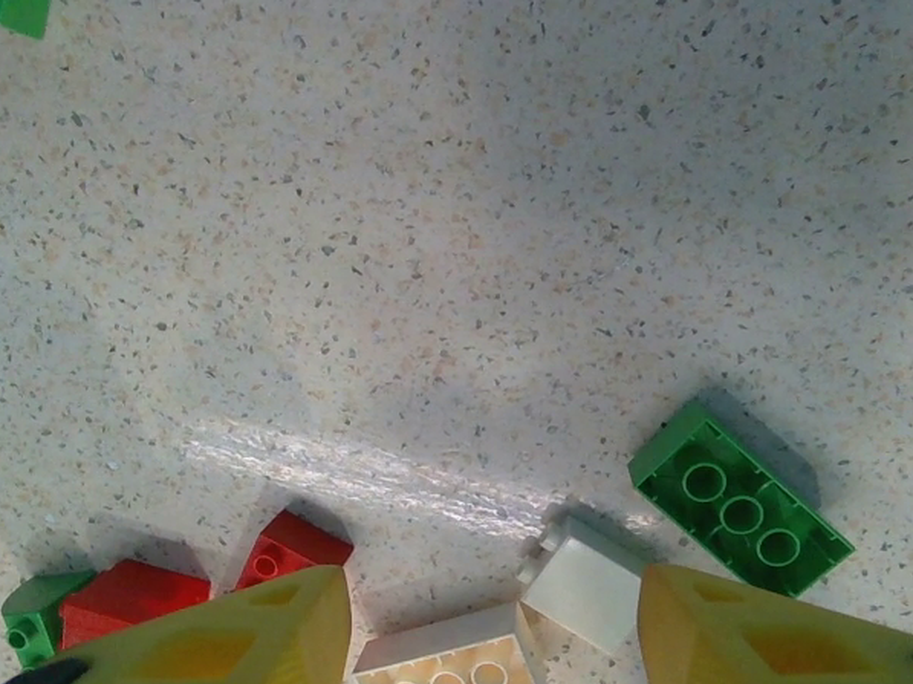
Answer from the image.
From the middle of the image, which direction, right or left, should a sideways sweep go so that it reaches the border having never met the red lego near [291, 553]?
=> right
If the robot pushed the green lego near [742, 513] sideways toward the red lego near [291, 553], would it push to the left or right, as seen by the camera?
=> left
